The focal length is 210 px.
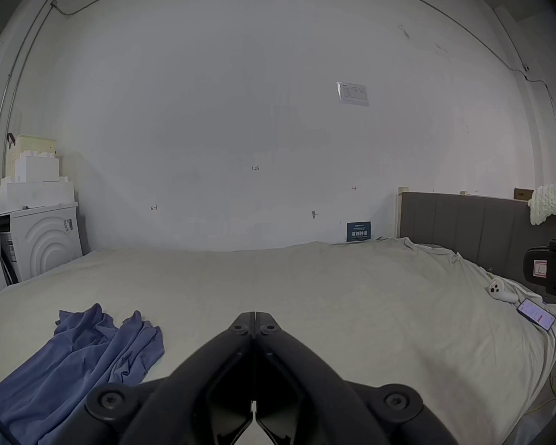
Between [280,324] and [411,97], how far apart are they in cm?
175.8

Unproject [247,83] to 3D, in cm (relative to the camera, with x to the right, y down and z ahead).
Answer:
(-16.3, -85.1, 108.1)

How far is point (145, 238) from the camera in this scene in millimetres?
1145

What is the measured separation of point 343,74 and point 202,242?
1443 mm

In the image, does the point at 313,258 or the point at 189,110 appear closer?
the point at 313,258

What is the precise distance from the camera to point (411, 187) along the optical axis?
1.306 m

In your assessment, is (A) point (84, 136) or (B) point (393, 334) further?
(A) point (84, 136)

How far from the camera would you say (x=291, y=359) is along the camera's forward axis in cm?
6.9

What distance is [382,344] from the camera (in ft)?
1.229

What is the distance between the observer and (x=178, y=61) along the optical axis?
98.5cm

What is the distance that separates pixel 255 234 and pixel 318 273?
0.544m

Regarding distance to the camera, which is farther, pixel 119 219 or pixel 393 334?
pixel 119 219

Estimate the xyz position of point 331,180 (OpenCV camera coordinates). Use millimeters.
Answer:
(327, -255, 1234)

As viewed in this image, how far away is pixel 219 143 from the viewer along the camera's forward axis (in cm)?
112.3

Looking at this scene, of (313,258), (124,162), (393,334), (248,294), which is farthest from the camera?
(124,162)

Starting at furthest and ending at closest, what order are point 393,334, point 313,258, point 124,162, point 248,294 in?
point 124,162, point 313,258, point 248,294, point 393,334

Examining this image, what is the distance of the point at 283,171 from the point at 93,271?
3.726 feet

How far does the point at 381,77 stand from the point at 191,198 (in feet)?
5.182

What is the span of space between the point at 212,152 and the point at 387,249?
1.107 m

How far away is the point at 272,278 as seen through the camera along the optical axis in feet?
2.447

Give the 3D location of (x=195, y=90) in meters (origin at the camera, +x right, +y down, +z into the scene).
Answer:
(-0.489, -0.823, 1.045)

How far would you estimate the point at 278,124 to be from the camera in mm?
1146

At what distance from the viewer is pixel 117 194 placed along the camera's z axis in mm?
1081
